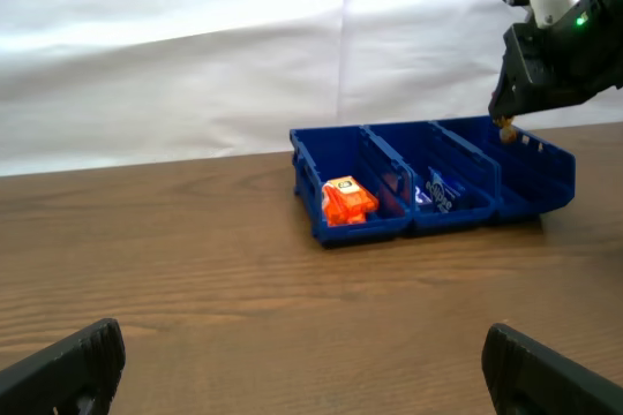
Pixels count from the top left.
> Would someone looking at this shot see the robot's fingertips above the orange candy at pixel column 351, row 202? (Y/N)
N.
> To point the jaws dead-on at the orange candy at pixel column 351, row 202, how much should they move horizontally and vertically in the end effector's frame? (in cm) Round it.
Shift 4 centimeters right and 10 centimeters down.
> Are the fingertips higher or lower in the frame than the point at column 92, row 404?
In the frame, the fingertips appear higher than the point at column 92, row 404.
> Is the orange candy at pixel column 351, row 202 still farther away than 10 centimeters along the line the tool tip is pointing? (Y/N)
Y.
